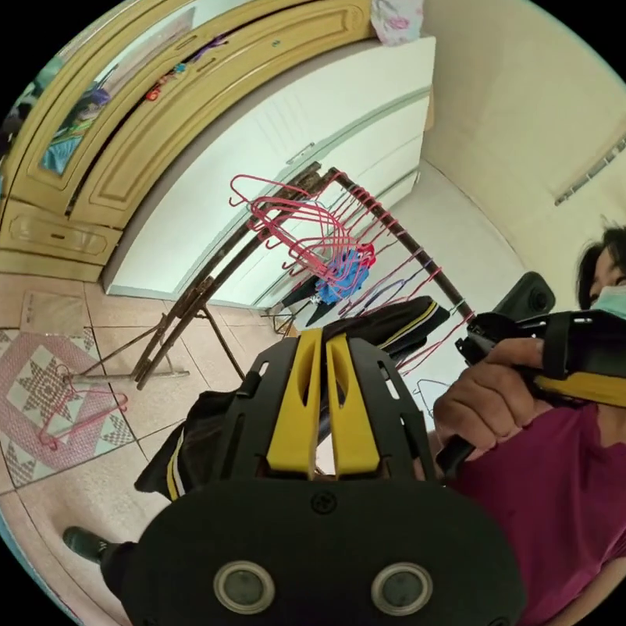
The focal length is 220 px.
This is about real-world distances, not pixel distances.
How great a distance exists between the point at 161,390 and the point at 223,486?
6.601ft

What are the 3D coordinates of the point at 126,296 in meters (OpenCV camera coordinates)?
(-1.884, -0.216, 1.767)

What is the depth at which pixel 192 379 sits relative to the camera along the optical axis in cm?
186.5

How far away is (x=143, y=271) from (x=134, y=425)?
54.72 inches

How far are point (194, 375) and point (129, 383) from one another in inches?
27.19

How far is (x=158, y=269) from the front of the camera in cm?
188.2

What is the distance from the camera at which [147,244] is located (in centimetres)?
156.6

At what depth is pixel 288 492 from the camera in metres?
0.04

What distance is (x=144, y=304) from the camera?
1.93 m

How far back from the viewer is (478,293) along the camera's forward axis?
3002mm

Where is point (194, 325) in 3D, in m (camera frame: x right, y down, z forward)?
(-1.409, 0.125, 2.409)

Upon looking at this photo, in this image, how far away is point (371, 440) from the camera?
63 millimetres

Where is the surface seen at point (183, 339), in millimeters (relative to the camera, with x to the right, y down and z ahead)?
(-1386, 248, 2116)

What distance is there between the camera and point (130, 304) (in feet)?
5.78

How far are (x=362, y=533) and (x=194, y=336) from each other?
263.9 cm

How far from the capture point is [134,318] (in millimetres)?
1706

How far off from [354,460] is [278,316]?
14.400ft

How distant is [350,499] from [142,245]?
2190 mm

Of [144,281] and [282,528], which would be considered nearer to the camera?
[282,528]
